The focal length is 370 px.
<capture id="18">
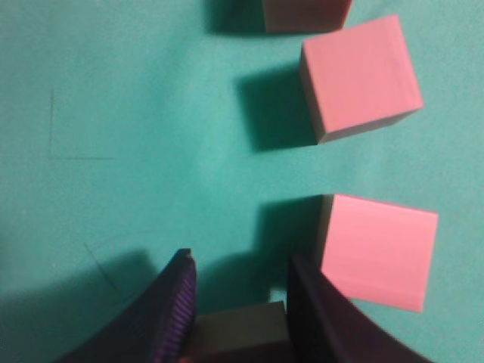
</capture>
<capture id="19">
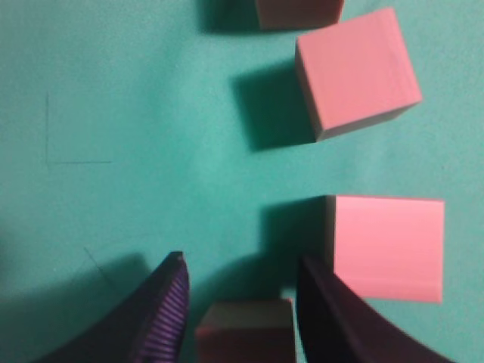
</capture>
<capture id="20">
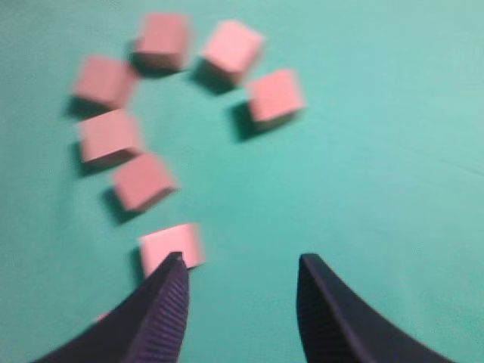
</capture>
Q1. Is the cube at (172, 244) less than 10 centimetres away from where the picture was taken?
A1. no

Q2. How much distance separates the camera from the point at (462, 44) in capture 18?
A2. It's roughly 14.1 centimetres from the lens.

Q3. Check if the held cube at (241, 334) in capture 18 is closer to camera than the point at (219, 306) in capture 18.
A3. yes

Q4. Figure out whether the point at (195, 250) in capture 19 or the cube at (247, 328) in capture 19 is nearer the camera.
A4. The closer one is the cube at (247, 328) in capture 19.

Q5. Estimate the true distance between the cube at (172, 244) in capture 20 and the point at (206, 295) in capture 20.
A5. ~5.1 centimetres

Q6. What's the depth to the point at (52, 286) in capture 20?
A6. Approximately 28.4 centimetres.

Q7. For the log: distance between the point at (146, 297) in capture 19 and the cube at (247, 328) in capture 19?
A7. About 3.5 centimetres.

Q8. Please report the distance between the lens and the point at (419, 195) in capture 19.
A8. 13.6 centimetres, roughly.

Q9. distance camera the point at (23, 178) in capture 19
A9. Depth: 15.4 centimetres.

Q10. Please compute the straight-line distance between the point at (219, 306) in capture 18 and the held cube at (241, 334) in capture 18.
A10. Around 4.3 centimetres.

